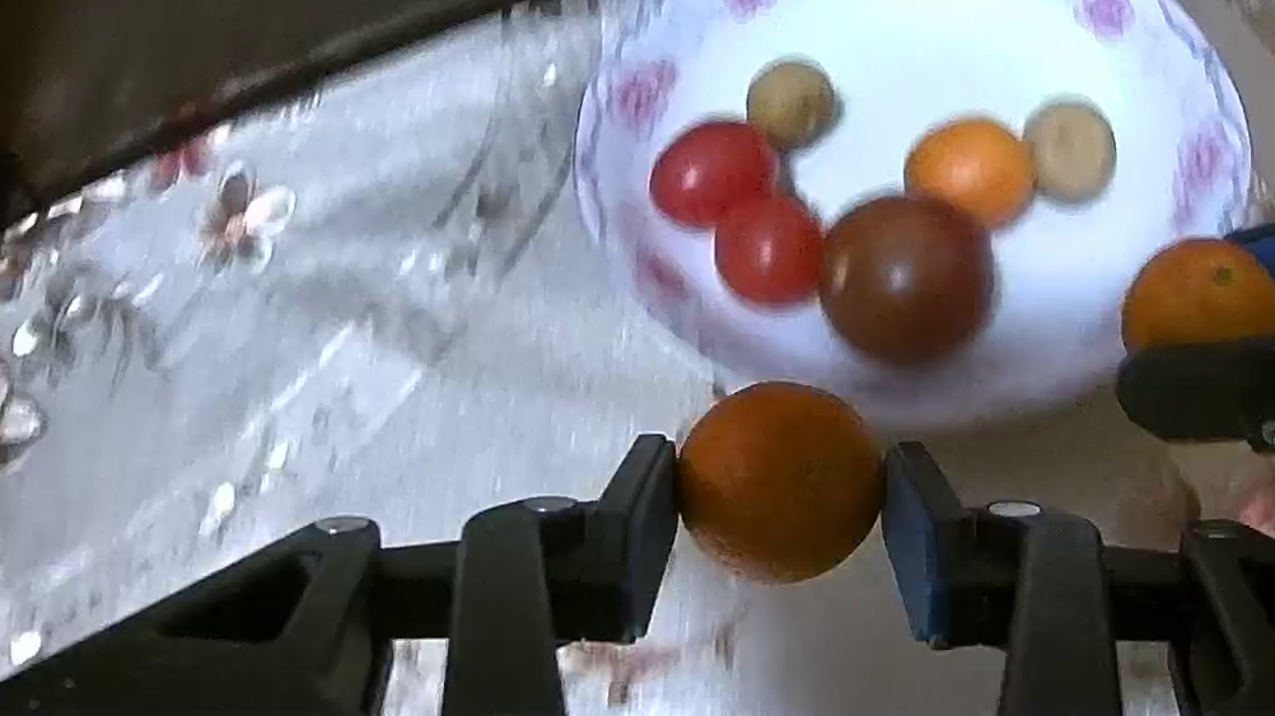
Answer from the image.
Query: Is the part of the white floral plate at (937, 14) lost if only the left half of the frame is kept?
Result: yes
Query: Poking the white floral plate at (937, 14) so it moves away from the image's vertical centre line: left or right side?
Result: left
Query: If an editor dragged the two together until they overlapped, respecting occlusion by depth, which of the red tomato at (718, 164) or the orange fruit at (781, 468) would get covered?
Result: the red tomato
Query: If the arm drove the camera straight at either of the red tomato at (718, 164) or the orange fruit at (781, 468) at the same speed, which would leave less time to stop before impact?
Result: the orange fruit
